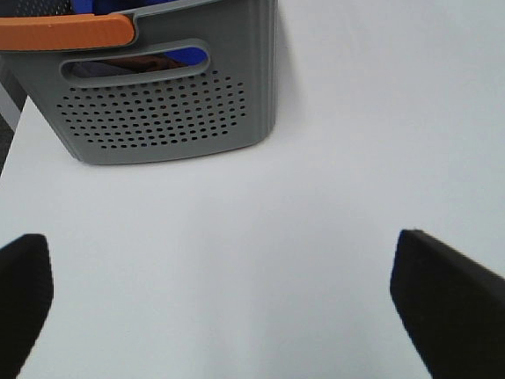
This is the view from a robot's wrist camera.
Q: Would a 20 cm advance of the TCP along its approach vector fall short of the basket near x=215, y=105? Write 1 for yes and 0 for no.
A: 1
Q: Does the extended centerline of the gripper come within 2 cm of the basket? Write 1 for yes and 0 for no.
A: 0
